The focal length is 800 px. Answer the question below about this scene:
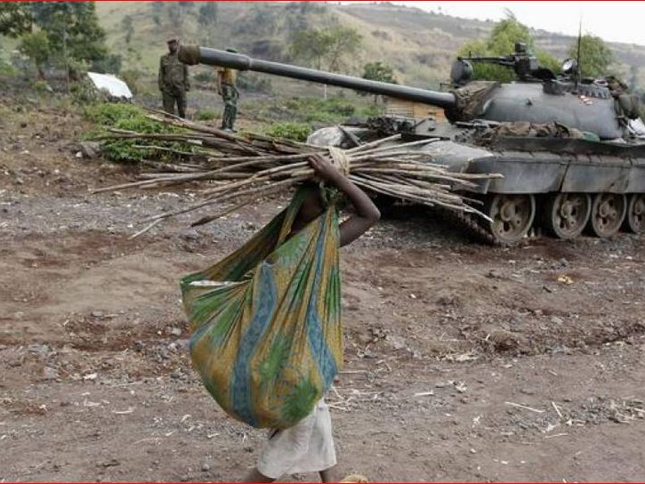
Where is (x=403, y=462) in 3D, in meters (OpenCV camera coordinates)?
(0.39, 1.05, 3.79)

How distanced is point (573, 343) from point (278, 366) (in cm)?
382

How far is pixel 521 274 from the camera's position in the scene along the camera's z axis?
791 cm

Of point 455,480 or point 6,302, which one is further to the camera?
point 6,302

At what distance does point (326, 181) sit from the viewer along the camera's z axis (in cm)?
301

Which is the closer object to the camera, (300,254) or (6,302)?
(300,254)

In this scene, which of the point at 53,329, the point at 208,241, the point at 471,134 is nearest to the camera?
the point at 53,329

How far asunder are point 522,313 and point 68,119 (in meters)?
10.7

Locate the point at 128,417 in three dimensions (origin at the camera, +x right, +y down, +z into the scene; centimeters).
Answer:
(-101, 91, 417)

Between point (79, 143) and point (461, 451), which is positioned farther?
point (79, 143)

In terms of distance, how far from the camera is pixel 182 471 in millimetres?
3596

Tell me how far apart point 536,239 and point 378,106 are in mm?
18664

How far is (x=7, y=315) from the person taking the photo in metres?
5.48

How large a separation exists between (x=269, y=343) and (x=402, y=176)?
3.51ft

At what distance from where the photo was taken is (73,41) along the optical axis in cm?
2772

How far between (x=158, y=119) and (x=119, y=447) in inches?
63.4

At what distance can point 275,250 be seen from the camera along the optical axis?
2.89 m

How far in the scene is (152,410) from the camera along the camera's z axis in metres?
4.27

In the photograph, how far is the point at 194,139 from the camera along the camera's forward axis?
3.07m

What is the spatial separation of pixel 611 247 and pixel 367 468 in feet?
23.5

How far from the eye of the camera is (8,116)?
14.5 m

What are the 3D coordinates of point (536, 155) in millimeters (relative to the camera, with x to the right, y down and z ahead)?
(2466, -1002, 9111)

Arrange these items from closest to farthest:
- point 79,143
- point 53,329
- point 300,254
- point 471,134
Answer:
point 300,254 → point 53,329 → point 471,134 → point 79,143
